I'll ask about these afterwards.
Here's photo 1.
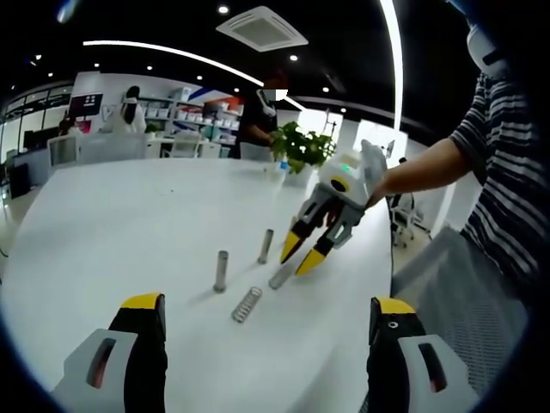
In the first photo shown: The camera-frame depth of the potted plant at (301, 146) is 873 millimetres.
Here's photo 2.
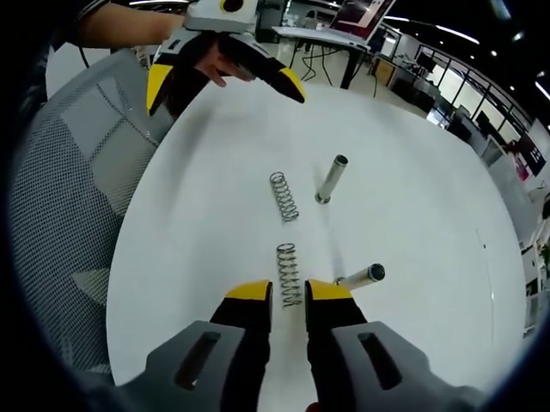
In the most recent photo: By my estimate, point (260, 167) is 204 millimetres from the camera.
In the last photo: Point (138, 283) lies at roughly 112 millimetres from the camera.
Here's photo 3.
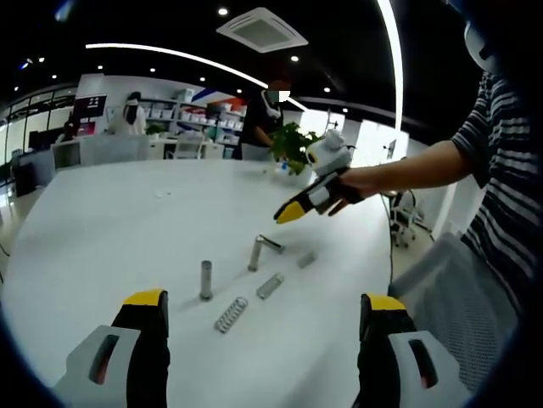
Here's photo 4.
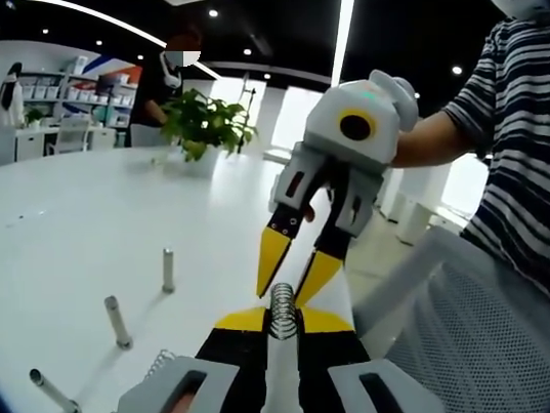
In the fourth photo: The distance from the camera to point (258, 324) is 87 millimetres.
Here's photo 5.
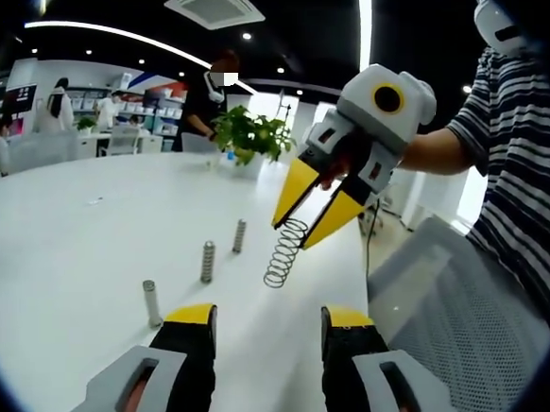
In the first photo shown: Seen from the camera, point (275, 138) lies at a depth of 939 millimetres.
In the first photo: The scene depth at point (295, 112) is 5068 millimetres.
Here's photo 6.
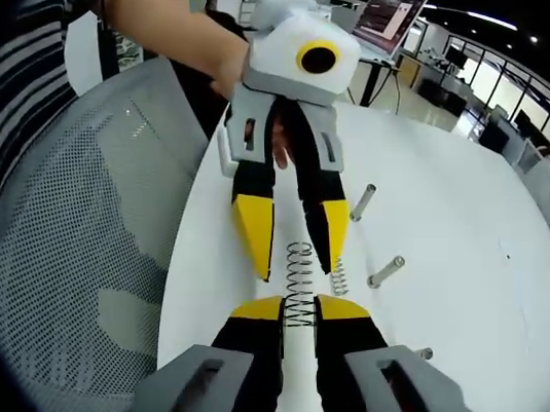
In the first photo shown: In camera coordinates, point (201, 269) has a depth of 236 millimetres.
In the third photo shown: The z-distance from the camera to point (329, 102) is 4219 millimetres.
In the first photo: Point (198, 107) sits 4039 millimetres from the camera.
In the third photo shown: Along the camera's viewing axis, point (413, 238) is 2859 millimetres out.
